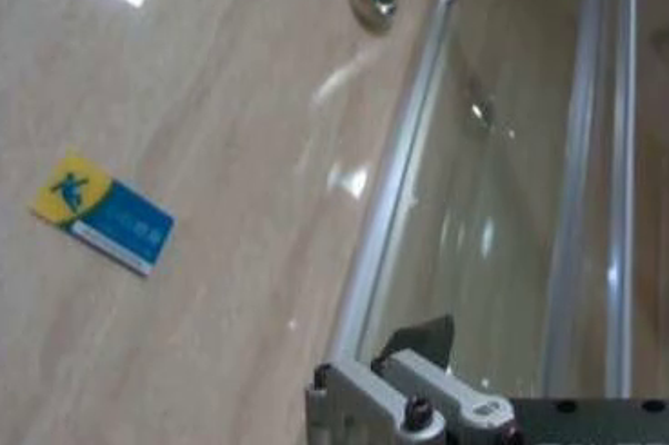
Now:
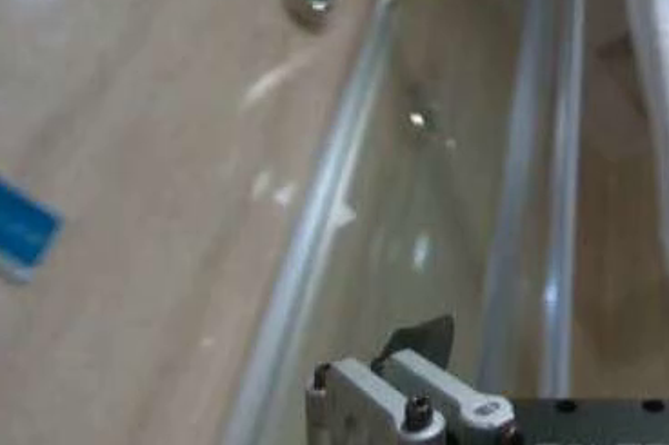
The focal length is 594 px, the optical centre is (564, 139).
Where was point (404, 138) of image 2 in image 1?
[466, 130]
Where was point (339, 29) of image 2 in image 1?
[403, 29]
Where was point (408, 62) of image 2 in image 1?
[467, 56]
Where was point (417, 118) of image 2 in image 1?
[477, 111]
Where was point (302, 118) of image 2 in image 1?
[373, 116]
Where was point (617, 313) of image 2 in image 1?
out of view
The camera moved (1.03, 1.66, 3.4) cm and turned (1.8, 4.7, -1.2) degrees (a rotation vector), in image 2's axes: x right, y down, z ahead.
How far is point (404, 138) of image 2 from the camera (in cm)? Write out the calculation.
Same point in image 1: (466, 130)
Lens distortion: small
With the camera's turn undone = (466, 130) rotated by (-1.8, -4.7, 1.2) degrees = (415, 146)
Parallax in x = 415 - 404 = 11 px
Pixels from centre = 415 - 564 = -149 px
Depth = (focal length · move right - pixels from centre · move ahead) / parallax = (594 · 1.03 - (-149) · 3.4) / 11 = (611.82 - (-506.6)) / 11 = 1118.42 / 11 = 101.7 cm
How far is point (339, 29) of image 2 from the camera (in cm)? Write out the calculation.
Same point in image 1: (403, 29)
Lens distortion: small, but non-square pixels can throw off triangulation
Depth ≈ 100.5 cm
